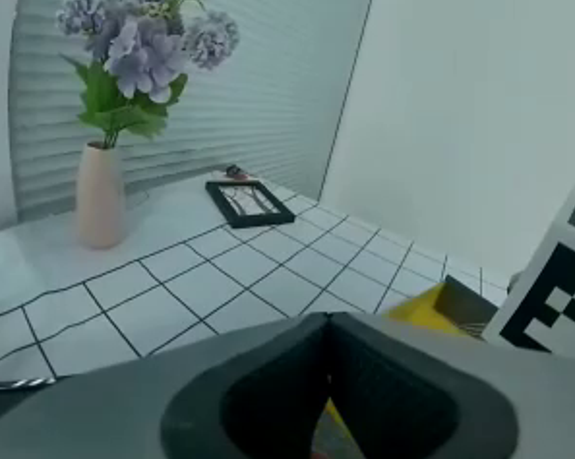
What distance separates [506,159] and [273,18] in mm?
945

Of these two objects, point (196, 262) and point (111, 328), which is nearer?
point (111, 328)

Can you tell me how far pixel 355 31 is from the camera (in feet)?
3.045

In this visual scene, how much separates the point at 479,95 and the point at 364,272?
91.2 centimetres

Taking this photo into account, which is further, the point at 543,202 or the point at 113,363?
the point at 543,202

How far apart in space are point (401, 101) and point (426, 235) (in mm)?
561

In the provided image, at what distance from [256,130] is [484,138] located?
837 mm

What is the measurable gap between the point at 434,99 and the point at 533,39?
446 mm

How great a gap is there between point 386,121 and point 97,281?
1090 millimetres

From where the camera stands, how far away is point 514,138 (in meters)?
0.848

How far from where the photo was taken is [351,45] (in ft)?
3.113

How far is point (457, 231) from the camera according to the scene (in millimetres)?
1067

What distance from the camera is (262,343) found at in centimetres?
8.9

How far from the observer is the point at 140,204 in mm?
454

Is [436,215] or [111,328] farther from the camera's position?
[436,215]

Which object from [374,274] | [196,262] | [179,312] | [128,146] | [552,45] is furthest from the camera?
[552,45]

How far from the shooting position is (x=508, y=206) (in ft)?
3.071

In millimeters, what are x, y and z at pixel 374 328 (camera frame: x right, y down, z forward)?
(29, 35, 98)

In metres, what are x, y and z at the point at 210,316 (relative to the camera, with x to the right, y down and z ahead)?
(-0.079, 0.090, 0.300)

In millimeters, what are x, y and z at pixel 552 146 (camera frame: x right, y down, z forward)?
(964, -266, 784)

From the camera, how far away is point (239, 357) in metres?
0.078

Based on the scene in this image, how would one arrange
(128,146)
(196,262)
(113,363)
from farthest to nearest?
(128,146)
(196,262)
(113,363)

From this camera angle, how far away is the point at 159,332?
26.9cm
